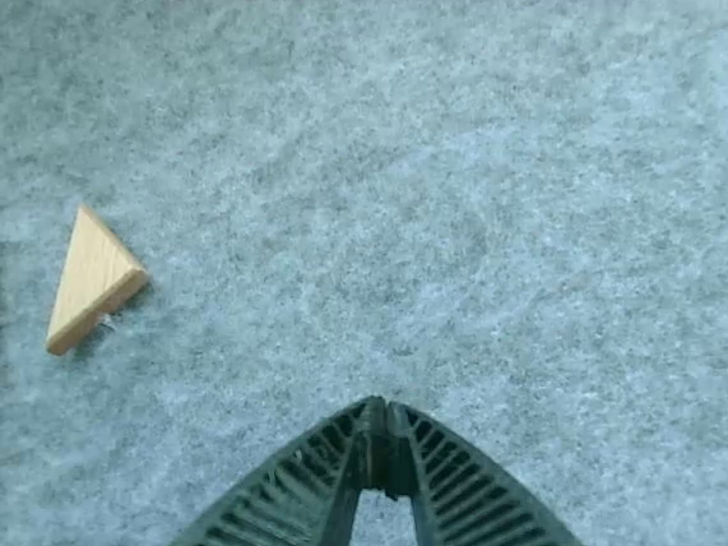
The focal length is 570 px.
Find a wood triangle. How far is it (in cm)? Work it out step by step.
Pixel: (93, 278)
Opposite edges: (60, 277), (133, 296)
Apparent size = sqrt((133 - 60)^2 + (296 - 277)^2) = 75 px
Actual size: about 2.2 cm
Distance from the camera = focal length * actual size / apparent size = 570 * 2.2 / 75 = 16.7 cm
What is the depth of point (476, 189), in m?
0.174
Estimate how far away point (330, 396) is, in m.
0.159
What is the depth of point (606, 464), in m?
0.144
